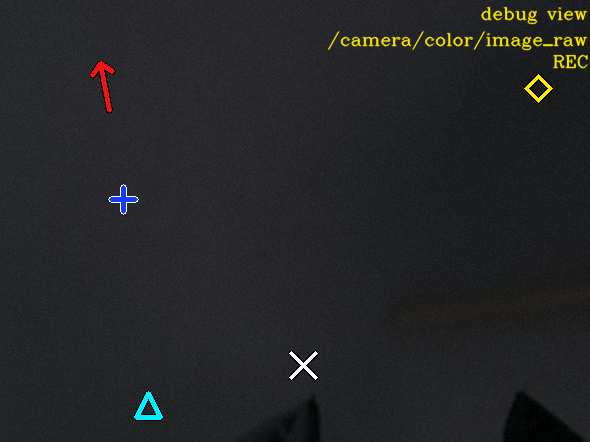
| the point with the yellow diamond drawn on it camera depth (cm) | 17.9 |
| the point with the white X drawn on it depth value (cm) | 17.2 |
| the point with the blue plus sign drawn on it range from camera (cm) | 19.7 |
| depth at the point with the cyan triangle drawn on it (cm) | 17.8 |
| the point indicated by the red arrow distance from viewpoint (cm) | 21.2 |
